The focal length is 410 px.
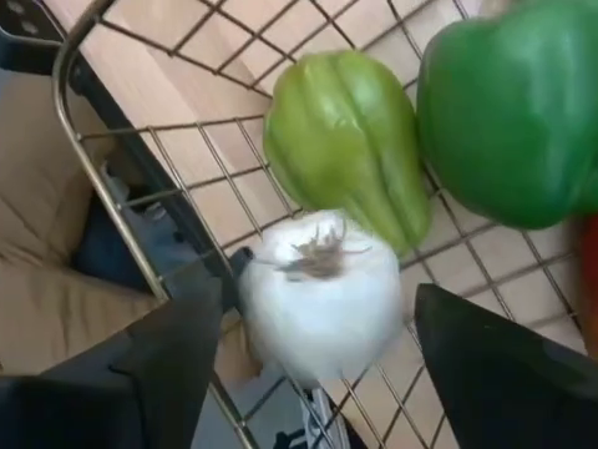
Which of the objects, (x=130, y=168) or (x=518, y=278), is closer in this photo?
(x=518, y=278)

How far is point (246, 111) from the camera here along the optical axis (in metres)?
0.249

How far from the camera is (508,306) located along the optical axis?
0.700 feet

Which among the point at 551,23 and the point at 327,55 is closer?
the point at 551,23

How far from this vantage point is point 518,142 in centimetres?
13.1

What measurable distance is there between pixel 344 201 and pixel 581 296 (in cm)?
12.6

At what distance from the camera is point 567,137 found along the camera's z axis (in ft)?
0.414

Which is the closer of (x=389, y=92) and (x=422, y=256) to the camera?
(x=389, y=92)

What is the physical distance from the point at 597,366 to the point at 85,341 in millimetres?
666

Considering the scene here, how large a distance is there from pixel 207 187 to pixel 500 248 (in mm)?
180

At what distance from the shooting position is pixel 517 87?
126 millimetres

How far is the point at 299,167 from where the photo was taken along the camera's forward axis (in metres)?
0.183

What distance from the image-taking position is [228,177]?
25.8 centimetres

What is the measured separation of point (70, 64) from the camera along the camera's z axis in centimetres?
13.5

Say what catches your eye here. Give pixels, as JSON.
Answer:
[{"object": "white garlic bulb", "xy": [319, 297]}]

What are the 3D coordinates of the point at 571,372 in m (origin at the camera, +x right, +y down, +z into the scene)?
(0.041, 0.022, 0.061)

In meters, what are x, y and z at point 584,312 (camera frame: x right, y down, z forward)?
(0.133, 0.041, 0.190)

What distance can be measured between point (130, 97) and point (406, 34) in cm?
18.8
